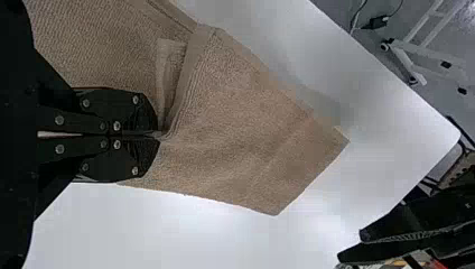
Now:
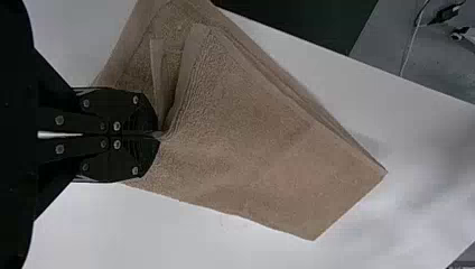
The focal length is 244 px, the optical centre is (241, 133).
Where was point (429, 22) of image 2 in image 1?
[362, 27]
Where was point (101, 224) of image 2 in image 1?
out of view
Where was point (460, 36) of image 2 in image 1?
[387, 46]
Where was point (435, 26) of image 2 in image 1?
[367, 32]
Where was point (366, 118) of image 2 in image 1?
[253, 40]
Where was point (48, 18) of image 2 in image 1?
out of view
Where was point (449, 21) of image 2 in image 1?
[379, 30]
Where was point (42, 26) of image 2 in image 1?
out of view
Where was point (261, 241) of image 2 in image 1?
[113, 207]
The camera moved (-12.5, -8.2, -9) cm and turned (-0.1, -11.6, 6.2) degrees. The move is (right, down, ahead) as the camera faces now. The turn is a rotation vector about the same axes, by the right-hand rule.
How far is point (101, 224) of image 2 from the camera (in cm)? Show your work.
Match in image 1: out of view, so can't triangulate
Depth ~ 32.8 cm
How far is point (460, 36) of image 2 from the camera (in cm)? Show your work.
Match in image 1: (387, 46)
Lens distortion: small
Corrected for the turn = (387, 46) rotated by (0.1, 11.6, -6.2) degrees = (452, 11)
Shift in y = 11 - 36 = -25 px
Pixels from centre = 11 - 133 = -122 px
Depth = (focal length * move down - pixels from centre * move ahead) / shift = (244 * (-8.2) - (-122) * (-9)) / (-25) = (-2000.8 - 1098) / (-25) = -3098.8 / (-25) = 124.0 cm
